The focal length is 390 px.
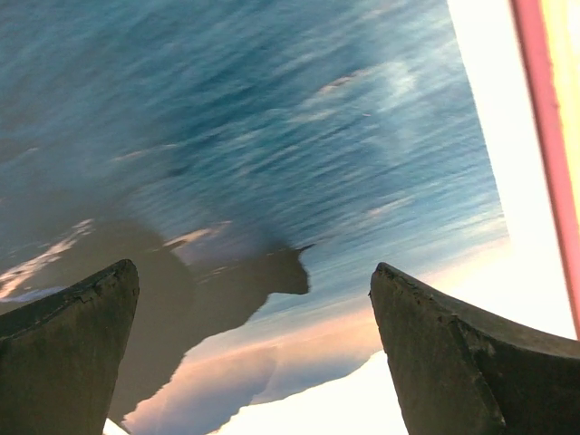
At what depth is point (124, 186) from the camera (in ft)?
0.535

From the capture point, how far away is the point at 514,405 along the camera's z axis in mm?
69

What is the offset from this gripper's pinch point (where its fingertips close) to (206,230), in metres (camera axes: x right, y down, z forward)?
(-0.024, -0.013, 0.028)

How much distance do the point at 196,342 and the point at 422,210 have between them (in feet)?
0.456

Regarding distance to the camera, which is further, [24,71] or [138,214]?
[138,214]

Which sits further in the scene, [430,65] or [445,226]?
[445,226]

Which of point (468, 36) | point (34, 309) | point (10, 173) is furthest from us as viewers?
point (10, 173)

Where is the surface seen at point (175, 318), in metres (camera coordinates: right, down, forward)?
(-0.062, 0.054, 0.206)

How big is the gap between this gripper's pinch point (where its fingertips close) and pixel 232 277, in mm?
46

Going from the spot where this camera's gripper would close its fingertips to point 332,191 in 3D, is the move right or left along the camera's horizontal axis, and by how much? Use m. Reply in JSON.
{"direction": "right", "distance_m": 0.032}

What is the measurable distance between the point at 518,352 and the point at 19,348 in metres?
0.092

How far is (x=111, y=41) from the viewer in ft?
0.434

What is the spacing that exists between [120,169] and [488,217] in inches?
6.19

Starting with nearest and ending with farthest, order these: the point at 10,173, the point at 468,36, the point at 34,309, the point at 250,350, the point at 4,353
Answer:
the point at 4,353
the point at 34,309
the point at 468,36
the point at 10,173
the point at 250,350

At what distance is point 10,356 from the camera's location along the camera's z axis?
0.226 ft

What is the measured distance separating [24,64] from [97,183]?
0.051 meters

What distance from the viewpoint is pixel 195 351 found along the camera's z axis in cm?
22.0

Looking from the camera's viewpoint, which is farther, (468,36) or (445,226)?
(445,226)

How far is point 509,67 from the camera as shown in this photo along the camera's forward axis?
0.141 m

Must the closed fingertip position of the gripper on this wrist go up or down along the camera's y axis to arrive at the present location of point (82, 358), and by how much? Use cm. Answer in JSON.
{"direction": "down", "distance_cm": 1.8}

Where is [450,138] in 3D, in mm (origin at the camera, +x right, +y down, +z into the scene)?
(61, -30, 155)

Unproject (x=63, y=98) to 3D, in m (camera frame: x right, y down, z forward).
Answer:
(-0.086, -0.045, 0.143)

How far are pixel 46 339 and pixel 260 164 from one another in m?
0.100

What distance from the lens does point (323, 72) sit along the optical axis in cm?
14.1

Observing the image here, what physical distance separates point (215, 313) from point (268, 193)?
7.7cm

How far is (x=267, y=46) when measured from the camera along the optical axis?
13.6 cm

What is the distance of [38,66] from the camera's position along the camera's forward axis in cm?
13.6
